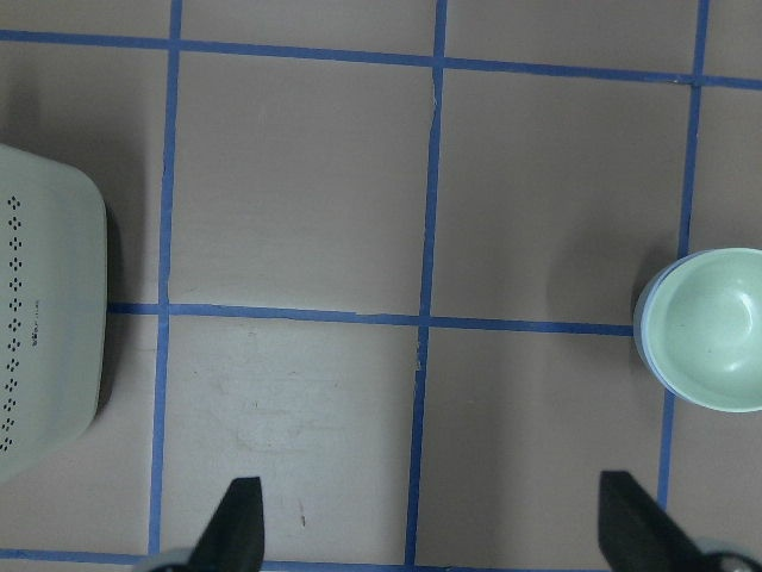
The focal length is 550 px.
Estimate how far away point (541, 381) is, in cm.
51.9
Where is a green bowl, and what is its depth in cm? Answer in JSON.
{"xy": [699, 309], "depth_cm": 51.2}
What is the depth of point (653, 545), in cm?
11.6
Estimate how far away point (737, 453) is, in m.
0.531
